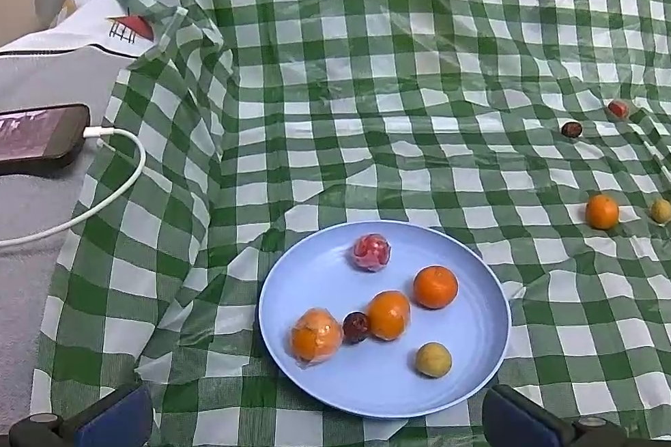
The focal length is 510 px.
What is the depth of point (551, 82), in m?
0.65
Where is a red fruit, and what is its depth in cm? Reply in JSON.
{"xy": [371, 251], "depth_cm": 43.7}
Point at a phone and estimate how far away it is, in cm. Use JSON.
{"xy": [34, 140], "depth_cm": 32.1}
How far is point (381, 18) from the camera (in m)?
0.64
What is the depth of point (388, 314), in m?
0.39
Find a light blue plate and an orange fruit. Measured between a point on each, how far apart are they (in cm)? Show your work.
Light blue plate: pixel (371, 377), depth ≈ 37.5 cm
Orange fruit: pixel (436, 285), depth ≈ 41.1 cm
Gap across the image ≈ 8.9 cm
Depth gap = 41.1 - 37.5 = 3.6 cm
Total distance = √(gap across the image² + depth gap²) = √(8.9² + 3.6²) = 9.6 cm
